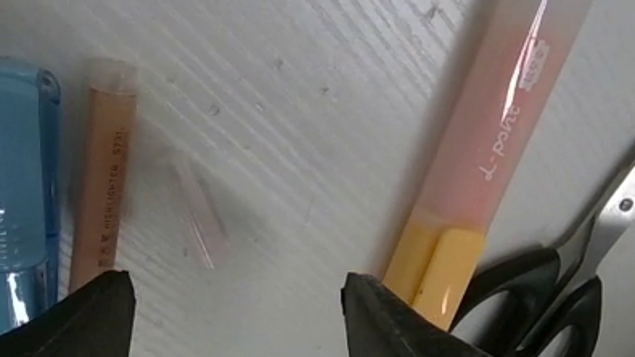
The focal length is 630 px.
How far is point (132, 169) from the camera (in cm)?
16.1
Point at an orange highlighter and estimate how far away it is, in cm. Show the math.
Pixel: (544, 2)
Edges: (451, 120), (523, 152)
Apparent size = √((523 − 451)² + (152 − 120)²) = 79 px
Real size ≈ 2.1 cm
Distance = focal length × real size ÷ apparent size = 630 × 2.1 ÷ 79 = 16.7 cm
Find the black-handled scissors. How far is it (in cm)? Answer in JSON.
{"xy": [552, 285], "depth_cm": 20.0}
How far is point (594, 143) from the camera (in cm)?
19.1
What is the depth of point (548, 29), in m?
0.159
